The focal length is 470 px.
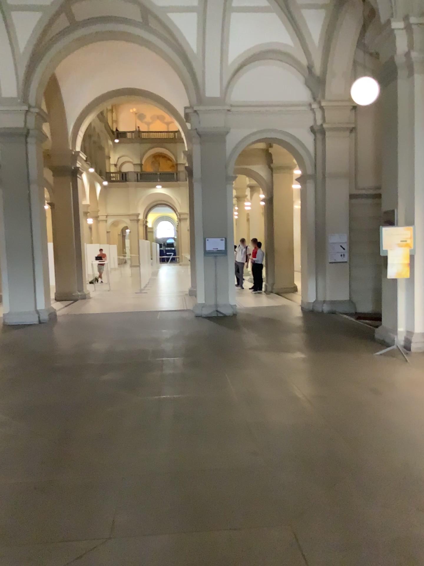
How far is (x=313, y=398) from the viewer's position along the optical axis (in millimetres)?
4809

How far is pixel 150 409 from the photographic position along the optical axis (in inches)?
182

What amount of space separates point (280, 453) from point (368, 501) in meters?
0.83

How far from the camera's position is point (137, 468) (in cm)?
339

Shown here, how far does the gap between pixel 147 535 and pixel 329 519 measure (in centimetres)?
104

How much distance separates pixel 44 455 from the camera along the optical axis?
3.65 metres

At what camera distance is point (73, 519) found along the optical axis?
2.78 meters

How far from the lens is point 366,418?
4.23 meters

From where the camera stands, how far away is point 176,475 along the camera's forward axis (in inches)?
129

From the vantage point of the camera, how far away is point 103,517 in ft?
9.16

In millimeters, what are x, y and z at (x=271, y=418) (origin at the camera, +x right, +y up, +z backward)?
(559, -1301, -4320)

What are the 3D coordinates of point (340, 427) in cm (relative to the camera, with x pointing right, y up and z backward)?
(112, -129, -405)

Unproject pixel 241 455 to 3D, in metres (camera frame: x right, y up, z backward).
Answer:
(0.23, -1.36, -3.57)

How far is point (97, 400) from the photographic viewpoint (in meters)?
4.88
